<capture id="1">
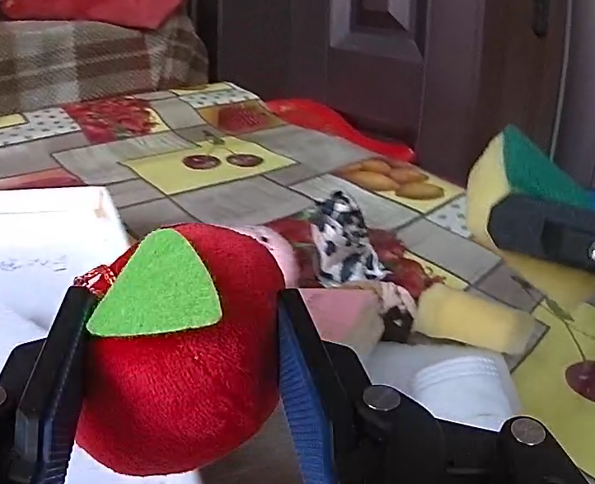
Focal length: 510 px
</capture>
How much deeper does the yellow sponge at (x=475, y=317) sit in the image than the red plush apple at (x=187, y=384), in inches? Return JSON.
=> {"estimate_in": 6.2}
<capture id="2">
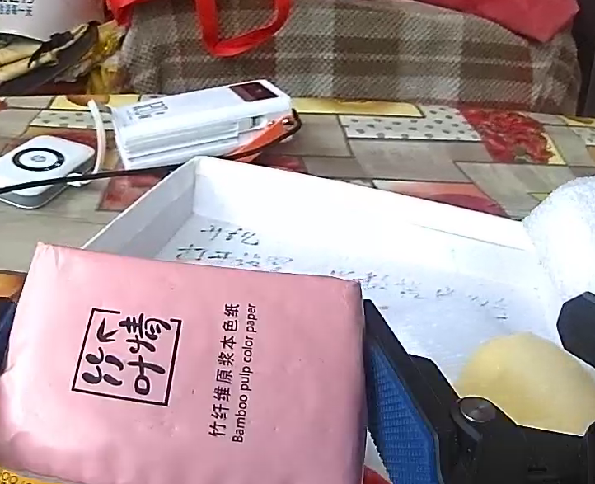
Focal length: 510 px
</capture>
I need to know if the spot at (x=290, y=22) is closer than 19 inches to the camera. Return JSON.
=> {"estimate": false}
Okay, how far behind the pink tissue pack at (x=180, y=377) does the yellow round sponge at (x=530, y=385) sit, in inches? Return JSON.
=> {"estimate_in": 2.6}
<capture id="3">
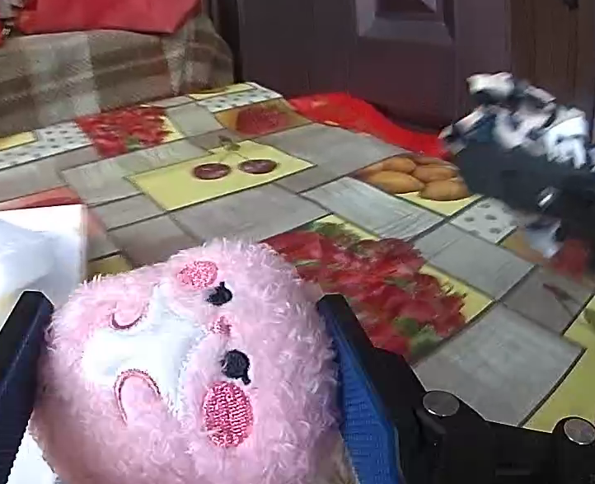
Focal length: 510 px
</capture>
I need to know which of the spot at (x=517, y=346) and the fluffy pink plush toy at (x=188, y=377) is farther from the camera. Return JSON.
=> {"estimate": "spot at (x=517, y=346)"}
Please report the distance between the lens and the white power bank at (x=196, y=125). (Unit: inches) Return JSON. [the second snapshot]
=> {"estimate_in": 15.4}
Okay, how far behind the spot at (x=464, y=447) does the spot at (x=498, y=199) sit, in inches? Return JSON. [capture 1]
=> {"estimate_in": 3.0}
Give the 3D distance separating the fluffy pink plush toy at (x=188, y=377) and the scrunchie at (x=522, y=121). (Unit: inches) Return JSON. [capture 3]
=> {"estimate_in": 6.1}
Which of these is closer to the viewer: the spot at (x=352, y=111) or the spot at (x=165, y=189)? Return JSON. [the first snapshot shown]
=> {"estimate": "spot at (x=165, y=189)"}
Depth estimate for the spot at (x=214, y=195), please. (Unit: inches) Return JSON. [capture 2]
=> {"estimate_in": 12.9}
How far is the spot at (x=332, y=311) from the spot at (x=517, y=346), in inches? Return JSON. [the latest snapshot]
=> {"estimate_in": 7.8}
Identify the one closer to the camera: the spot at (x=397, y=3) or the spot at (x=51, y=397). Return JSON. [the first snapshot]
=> {"estimate": "spot at (x=51, y=397)"}
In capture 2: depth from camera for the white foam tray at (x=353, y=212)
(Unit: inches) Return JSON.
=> {"estimate_in": 12.4}
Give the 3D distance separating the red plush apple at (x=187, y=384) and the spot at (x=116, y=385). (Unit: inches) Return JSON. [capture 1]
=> {"estimate_in": 0.6}
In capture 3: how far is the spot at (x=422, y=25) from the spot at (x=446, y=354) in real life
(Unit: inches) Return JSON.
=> {"estimate_in": 26.3}
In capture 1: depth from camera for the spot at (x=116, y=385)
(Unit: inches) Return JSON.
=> {"estimate_in": 3.8}
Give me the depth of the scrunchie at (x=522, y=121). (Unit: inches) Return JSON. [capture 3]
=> {"estimate_in": 7.0}
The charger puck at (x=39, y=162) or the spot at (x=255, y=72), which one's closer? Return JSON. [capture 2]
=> {"estimate": "charger puck at (x=39, y=162)"}
